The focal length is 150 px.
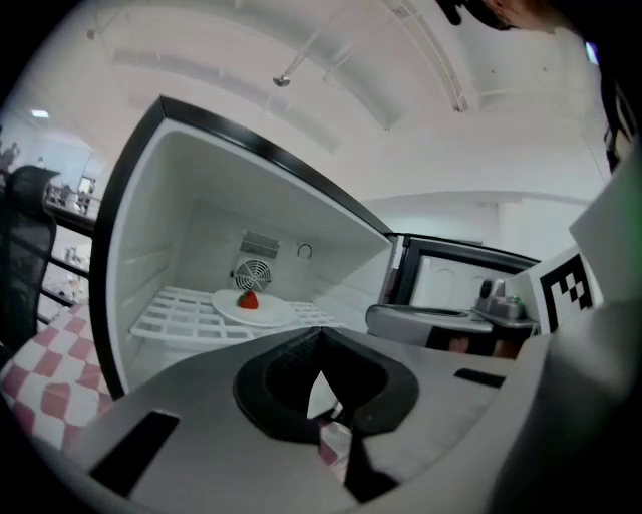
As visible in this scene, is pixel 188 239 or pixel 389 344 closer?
pixel 389 344

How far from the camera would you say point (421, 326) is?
0.302 ft

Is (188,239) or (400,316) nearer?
(400,316)

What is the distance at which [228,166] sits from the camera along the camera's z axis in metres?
0.12

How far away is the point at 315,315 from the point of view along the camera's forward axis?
0.33 meters

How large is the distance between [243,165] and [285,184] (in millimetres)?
46

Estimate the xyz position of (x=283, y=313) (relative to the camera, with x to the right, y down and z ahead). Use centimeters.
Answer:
(-6.9, 10.8, 26.6)

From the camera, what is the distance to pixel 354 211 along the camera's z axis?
19.8cm

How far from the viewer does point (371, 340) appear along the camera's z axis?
0.263 ft

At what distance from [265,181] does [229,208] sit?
176 millimetres

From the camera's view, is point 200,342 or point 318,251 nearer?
point 200,342

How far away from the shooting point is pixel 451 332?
0.07 meters

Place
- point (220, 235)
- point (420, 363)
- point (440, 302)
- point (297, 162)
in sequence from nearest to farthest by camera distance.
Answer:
point (420, 363) < point (297, 162) < point (440, 302) < point (220, 235)

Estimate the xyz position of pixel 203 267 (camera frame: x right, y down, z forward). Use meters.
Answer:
(-0.235, 0.024, 0.259)

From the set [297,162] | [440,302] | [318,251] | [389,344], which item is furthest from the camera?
[318,251]

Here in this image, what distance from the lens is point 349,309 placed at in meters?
0.32

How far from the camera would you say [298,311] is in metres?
0.32

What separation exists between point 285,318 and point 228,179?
22.8cm

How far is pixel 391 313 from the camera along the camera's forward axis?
11.6cm

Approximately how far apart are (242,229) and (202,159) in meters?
0.20

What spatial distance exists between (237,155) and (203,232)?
21.8 cm

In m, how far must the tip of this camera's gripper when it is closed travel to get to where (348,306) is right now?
0.23

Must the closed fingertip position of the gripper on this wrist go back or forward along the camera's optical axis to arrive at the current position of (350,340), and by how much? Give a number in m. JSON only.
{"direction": "back", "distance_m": 0.029}

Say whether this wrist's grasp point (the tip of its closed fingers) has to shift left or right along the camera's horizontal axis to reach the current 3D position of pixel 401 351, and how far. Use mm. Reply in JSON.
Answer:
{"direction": "right", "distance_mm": 34}

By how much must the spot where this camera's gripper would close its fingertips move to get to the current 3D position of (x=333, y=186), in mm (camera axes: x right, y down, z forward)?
(7, -136, 60)

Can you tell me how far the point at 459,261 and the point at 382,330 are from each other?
0.21 metres

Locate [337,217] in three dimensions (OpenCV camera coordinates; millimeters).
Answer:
(24, -54, 209)
